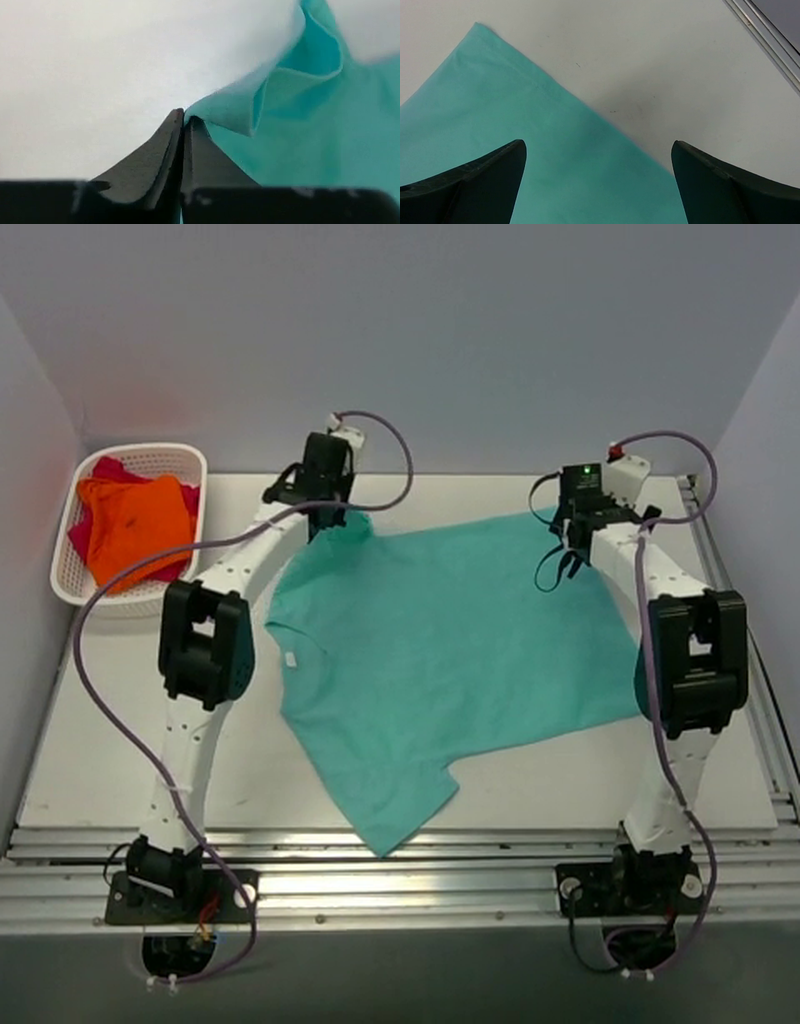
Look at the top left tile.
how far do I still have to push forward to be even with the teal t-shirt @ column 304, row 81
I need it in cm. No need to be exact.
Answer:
6 centimetres
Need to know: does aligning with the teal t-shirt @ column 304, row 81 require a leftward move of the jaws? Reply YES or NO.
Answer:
NO
